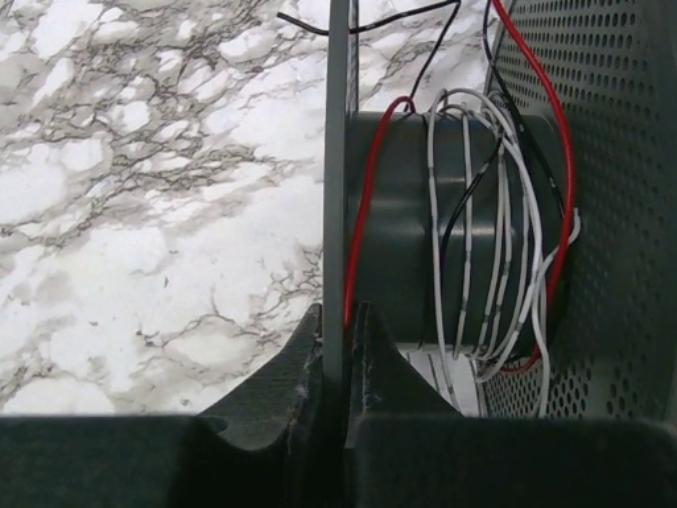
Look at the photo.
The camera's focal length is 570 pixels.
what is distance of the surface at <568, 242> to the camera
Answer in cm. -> 14.4 centimetres.
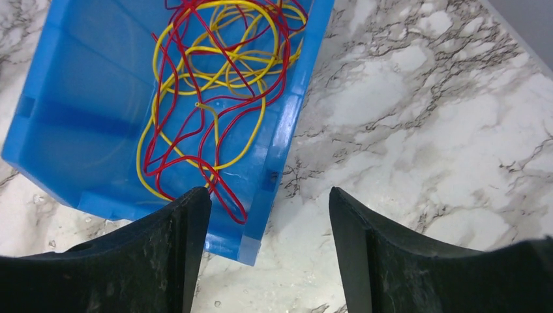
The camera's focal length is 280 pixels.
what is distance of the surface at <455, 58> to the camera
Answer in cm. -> 26.1 centimetres.
